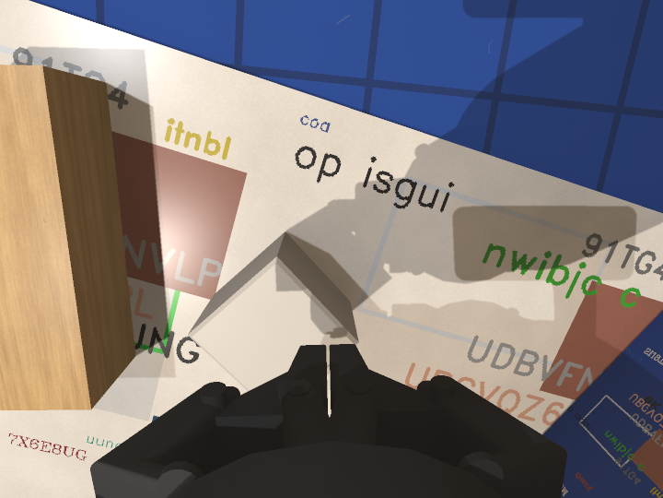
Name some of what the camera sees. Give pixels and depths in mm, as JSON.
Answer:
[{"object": "cube", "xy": [273, 315], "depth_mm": 131}, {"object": "block", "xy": [59, 243], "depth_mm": 125}]

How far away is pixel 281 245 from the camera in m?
0.14

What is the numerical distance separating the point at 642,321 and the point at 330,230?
0.14 m

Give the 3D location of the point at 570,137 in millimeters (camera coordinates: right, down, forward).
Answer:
(89, -41, 160)

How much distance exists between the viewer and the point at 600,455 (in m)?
0.16

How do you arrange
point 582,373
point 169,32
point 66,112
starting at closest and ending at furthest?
point 66,112
point 169,32
point 582,373

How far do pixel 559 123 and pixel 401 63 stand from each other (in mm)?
63

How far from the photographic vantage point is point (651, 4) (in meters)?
0.15

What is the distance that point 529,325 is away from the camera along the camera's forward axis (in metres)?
0.18

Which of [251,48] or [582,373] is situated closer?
[251,48]

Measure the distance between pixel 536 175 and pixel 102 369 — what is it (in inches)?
6.70

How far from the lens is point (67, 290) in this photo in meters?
0.13

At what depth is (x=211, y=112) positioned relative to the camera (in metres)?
0.15

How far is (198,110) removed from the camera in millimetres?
151

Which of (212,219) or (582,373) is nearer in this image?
(212,219)

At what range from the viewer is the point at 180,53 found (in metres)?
0.15

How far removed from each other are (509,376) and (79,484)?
0.19 meters

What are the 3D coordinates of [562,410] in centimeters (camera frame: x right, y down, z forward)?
(10.1, 7.0, 18.7)
